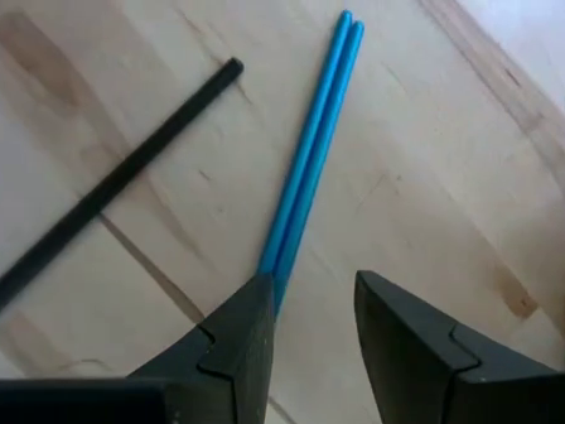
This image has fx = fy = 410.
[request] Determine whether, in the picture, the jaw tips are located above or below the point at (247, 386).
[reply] above
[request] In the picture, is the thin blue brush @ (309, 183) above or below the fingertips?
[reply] above
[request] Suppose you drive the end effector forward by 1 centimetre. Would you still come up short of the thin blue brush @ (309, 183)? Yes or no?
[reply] yes
